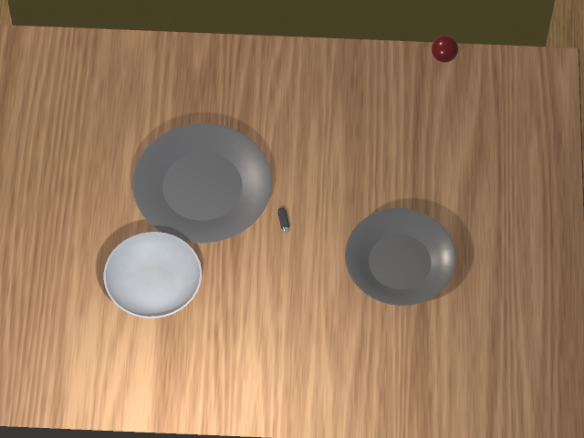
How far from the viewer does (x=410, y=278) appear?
10.004ft

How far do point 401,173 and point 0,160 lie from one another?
61.9 cm

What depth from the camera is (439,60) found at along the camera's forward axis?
3231 millimetres

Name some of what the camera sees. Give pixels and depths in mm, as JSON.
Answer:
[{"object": "plate", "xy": [202, 182], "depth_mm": 3129}, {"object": "bowl", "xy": [152, 275], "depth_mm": 3048}]

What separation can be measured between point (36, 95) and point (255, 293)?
495 mm

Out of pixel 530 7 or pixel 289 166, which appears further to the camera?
pixel 530 7

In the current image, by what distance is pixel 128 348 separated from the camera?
9.817ft

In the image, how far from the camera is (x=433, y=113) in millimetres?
3200

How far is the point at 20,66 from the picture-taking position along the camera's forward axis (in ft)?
10.62

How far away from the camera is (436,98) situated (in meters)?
3.21

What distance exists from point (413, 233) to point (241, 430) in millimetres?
413

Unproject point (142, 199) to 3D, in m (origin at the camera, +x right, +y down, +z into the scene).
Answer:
(-0.227, -0.030, 3.102)

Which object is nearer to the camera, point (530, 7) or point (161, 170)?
point (161, 170)

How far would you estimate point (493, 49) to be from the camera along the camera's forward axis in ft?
10.70

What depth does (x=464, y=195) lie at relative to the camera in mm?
3126

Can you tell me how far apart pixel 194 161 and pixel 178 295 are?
234 millimetres

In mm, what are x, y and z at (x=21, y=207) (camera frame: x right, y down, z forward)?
(-413, -17, 3109)
